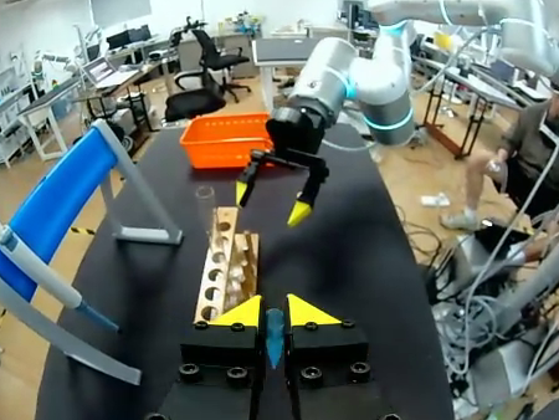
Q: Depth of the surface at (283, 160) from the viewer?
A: 430 mm
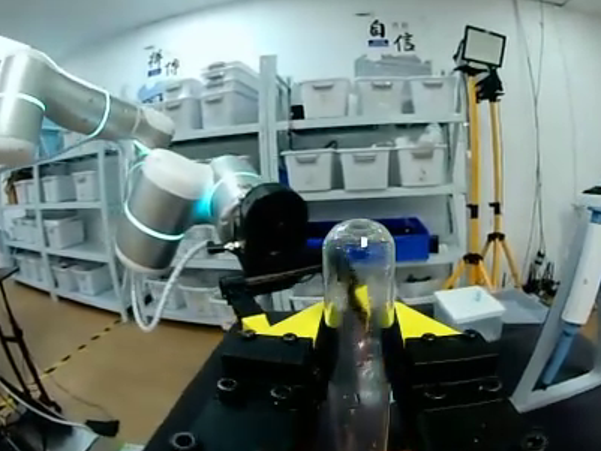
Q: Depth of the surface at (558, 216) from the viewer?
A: 1977 mm
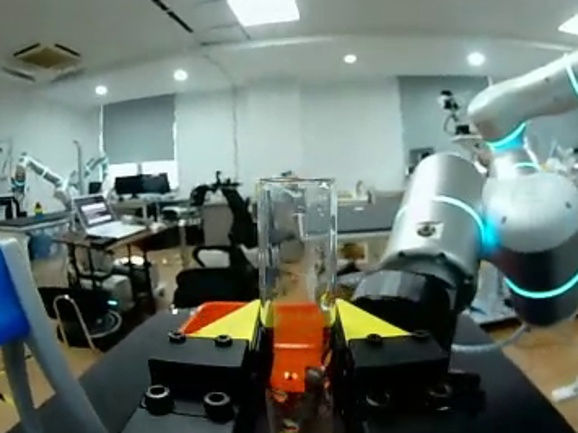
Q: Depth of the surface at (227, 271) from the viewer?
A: 1693 mm
